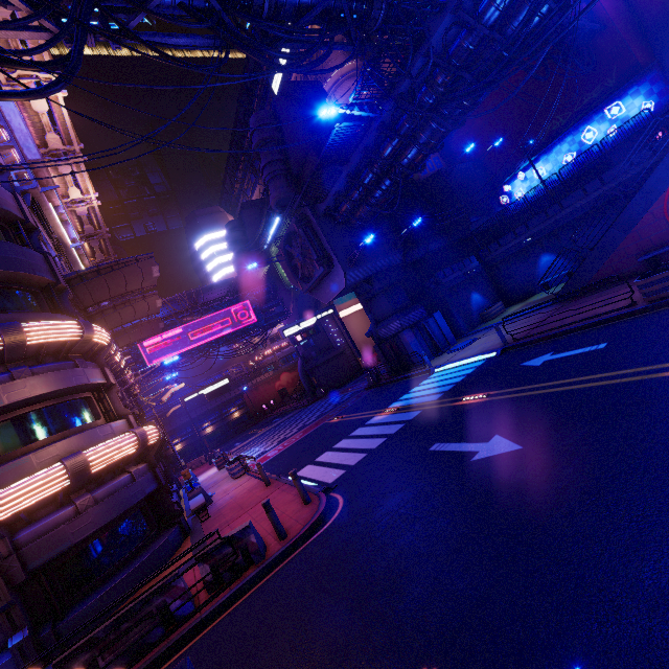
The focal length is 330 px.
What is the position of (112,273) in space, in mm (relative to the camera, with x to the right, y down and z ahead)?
(-11351, -3125, 17094)

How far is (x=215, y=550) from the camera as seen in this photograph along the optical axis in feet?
25.9

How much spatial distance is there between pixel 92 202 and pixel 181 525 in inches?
1034

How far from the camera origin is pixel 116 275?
17469 millimetres

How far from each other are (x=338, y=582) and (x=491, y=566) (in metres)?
2.92

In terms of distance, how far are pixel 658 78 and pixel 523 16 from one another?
57.5 ft

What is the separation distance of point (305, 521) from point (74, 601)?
7.54 m

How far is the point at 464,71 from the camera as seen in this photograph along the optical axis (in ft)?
41.7

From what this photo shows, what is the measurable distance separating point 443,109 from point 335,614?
727 inches

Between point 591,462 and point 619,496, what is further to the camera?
point 591,462

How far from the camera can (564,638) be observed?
3.49m

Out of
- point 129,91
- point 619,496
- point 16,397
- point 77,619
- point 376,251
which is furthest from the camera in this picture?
point 129,91

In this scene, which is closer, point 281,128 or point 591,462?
point 591,462

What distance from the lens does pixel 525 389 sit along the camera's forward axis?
1027cm

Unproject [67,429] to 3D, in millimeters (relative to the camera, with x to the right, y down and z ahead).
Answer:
(-9357, 3314, 11719)

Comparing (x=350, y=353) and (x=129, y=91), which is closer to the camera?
(x=350, y=353)

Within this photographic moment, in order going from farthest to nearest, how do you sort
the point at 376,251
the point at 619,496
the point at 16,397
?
the point at 376,251 > the point at 16,397 > the point at 619,496

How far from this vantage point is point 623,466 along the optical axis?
17.3 ft

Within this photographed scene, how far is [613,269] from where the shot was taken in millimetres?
16484

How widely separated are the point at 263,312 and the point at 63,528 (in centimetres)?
3287

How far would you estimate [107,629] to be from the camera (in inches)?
278

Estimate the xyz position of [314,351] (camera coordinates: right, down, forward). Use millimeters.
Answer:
(-2540, 2150, 41688)

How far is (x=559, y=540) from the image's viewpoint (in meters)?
4.61
